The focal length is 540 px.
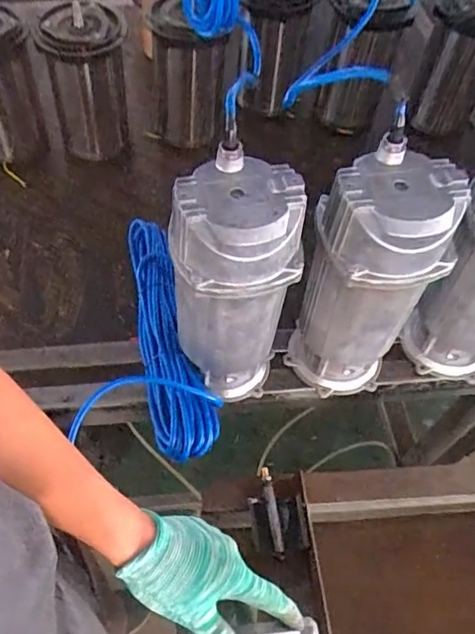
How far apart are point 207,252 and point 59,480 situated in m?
0.24

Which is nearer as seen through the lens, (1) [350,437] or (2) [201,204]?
(2) [201,204]

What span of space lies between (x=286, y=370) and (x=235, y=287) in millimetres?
259

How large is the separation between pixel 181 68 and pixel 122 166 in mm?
195

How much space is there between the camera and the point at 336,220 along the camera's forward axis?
543 mm

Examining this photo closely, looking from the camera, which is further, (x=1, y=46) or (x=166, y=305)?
(x=1, y=46)

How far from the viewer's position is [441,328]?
0.72 meters

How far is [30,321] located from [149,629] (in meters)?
0.88

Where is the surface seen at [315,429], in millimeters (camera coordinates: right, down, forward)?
(216, 320, 1506)

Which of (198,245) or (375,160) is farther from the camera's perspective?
(375,160)

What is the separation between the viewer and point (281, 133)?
1.21m

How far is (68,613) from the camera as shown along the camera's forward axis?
384mm

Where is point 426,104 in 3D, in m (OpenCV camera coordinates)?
(0.356, -0.398, 1.108)

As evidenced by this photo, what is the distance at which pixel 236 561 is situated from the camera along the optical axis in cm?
44.7

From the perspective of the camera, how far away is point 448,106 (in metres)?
1.08

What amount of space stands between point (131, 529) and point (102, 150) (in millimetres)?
773

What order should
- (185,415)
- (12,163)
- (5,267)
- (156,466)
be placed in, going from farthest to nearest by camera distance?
(156,466), (12,163), (5,267), (185,415)

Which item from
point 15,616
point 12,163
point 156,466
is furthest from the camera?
point 156,466

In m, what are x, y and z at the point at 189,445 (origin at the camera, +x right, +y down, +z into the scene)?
(-0.060, 0.160, 0.652)

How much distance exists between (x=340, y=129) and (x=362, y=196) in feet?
2.14

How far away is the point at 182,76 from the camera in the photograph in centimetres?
99.8

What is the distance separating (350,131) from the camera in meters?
1.12

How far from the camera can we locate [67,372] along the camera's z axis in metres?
0.74
